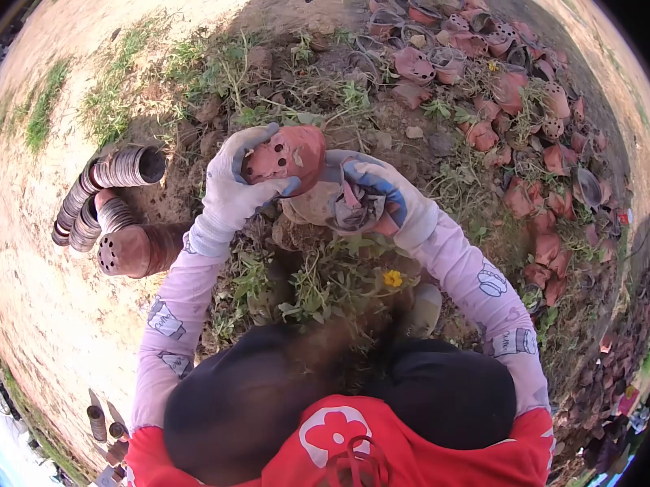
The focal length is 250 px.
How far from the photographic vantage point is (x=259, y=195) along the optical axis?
0.255 m

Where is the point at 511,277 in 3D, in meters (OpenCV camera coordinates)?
(0.507, 0.082, 0.531)

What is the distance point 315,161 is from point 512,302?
302 millimetres

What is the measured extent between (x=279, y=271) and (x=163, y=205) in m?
0.365

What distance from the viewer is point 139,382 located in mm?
189

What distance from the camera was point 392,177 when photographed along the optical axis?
25.3cm

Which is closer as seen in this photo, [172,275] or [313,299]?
[172,275]

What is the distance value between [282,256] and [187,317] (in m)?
0.289

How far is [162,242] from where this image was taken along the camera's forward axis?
40.1 centimetres

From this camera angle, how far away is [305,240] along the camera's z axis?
1.355 ft

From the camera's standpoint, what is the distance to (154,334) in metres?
0.240

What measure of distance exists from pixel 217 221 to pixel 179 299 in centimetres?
10.8

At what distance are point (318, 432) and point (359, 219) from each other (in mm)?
222

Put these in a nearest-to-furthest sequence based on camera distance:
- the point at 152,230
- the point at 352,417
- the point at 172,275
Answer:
1. the point at 352,417
2. the point at 172,275
3. the point at 152,230

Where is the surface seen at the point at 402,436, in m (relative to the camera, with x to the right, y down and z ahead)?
(0.073, 0.169, 0.164)

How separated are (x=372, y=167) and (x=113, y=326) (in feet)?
3.086

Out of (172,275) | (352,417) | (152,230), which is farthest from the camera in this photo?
(152,230)

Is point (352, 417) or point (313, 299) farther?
point (313, 299)

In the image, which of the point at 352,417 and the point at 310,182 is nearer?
the point at 352,417

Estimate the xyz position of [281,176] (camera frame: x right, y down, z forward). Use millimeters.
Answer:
(-46, -73, 261)

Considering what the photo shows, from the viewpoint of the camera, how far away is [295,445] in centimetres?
16.0

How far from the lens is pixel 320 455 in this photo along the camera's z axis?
6.09 inches

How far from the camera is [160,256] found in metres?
0.386
